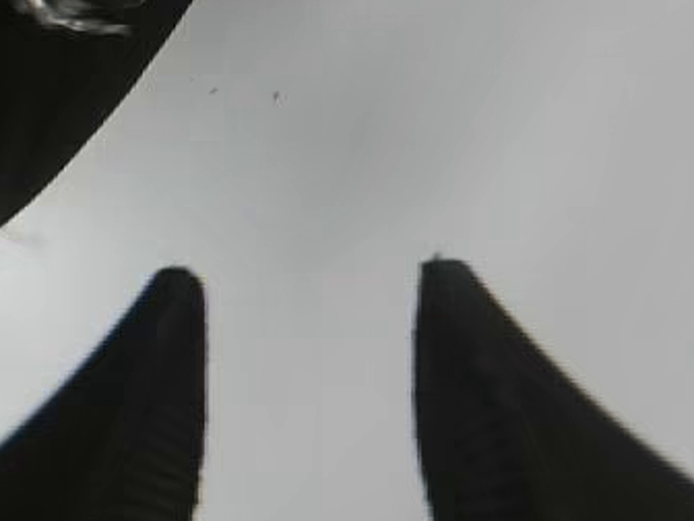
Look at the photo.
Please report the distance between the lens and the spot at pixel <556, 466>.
Maybe 3.2 inches.
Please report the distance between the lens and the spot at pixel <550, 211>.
Maybe 13.3 inches.
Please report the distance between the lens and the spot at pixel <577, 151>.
Maybe 13.2 inches.
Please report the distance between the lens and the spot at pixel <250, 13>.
Maybe 11.7 inches.
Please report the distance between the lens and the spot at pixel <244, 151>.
Maybe 12.2 inches.
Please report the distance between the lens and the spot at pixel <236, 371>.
Maybe 13.1 inches.
